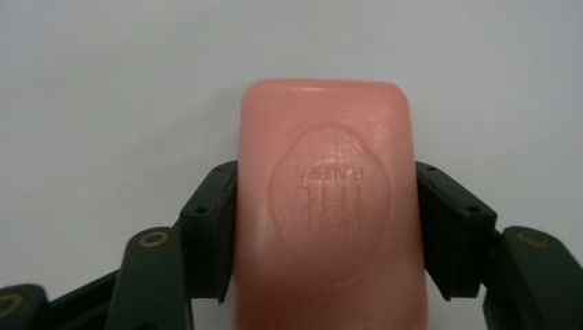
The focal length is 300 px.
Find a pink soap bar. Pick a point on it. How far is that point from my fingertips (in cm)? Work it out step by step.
Where the fingertips would meet: pixel (317, 185), depth ≈ 11.4 cm
Pink soap bar: pixel (330, 271), depth ≈ 7.5 cm
Ahead = object depth − fingertip depth = 7.5 − 11.4 = -3.9 cm
Right of the fingertips ≈ 0.0 cm
Down from the fingertips ≈ 1.9 cm
Straight-line distance = √(ahead² + right² + down²) = √((-3.9)² + 0.0² + 1.9²) = 4.3 cm
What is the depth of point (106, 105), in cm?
11.7
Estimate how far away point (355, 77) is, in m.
0.125
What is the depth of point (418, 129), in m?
0.120
